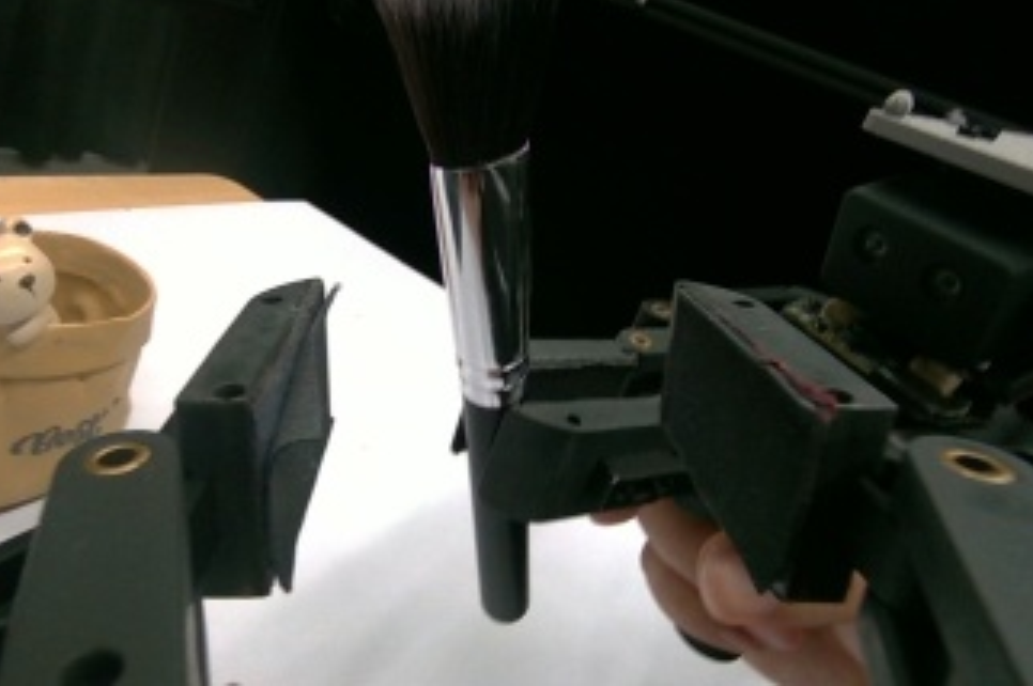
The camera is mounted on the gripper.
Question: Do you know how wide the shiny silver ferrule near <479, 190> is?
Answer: 14 millimetres or so.

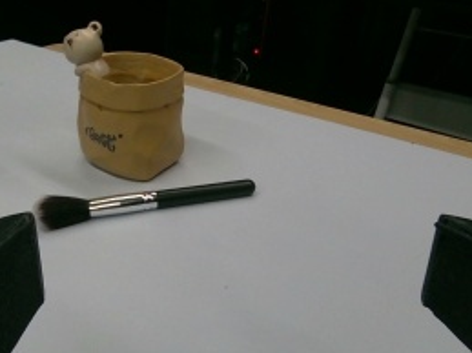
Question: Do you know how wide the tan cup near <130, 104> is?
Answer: 78 millimetres or so.

